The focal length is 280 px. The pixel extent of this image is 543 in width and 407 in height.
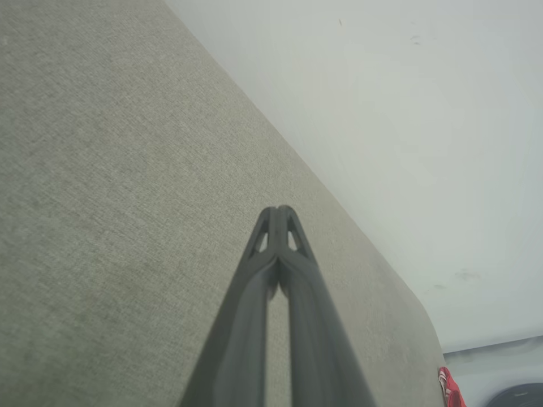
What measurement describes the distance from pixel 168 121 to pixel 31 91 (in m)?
0.10

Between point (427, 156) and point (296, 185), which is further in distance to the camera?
point (427, 156)

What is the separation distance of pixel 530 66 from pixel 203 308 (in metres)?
0.70

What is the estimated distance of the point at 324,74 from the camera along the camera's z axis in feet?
1.80

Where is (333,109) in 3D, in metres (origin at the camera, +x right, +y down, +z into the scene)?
(0.134, -0.205, 0.588)

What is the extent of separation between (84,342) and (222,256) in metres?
0.10

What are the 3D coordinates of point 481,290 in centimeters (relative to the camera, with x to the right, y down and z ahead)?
(70.2, 29.3, 88.2)

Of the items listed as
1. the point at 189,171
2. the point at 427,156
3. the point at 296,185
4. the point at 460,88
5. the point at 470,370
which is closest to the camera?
the point at 189,171

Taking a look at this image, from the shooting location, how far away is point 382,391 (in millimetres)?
319

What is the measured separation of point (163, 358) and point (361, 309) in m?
0.27

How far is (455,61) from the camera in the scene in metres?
0.50

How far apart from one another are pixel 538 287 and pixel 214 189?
1.14m

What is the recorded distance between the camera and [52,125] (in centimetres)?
17.3

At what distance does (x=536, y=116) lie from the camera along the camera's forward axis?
0.53 metres

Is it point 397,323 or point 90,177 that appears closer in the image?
point 90,177

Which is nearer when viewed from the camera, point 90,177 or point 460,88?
point 90,177

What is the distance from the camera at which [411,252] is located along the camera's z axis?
2.684 feet

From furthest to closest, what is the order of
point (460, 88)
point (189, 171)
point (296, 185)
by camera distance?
point (460, 88) → point (296, 185) → point (189, 171)

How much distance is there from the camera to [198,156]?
0.843 ft

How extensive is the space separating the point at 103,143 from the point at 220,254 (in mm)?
114

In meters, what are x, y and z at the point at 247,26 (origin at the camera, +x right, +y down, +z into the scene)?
(-0.046, -0.337, 0.518)

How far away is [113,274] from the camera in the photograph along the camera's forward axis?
164mm

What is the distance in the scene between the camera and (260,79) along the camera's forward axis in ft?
1.89
